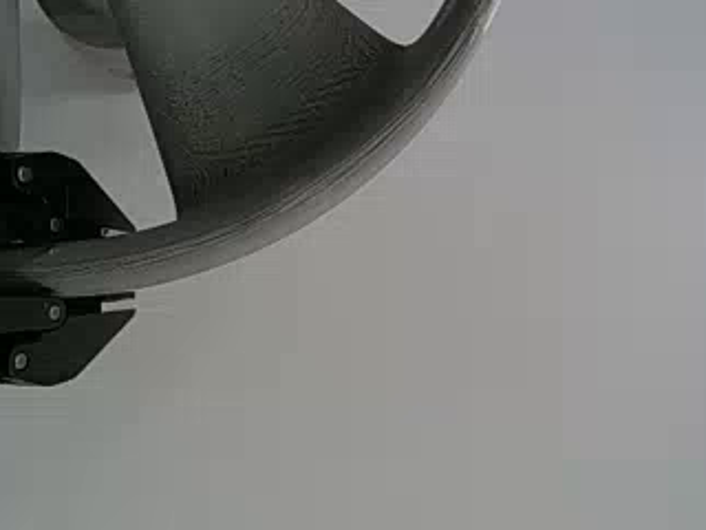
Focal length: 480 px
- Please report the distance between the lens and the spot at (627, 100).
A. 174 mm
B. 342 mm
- B
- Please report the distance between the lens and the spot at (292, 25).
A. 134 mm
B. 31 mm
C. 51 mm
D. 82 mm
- A
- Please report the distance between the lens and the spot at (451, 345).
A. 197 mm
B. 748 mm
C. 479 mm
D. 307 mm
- D
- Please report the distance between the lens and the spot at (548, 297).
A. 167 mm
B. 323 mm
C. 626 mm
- B
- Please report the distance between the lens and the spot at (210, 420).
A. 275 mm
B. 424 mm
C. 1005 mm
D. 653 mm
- A
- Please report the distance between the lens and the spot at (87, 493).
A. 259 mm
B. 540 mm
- A
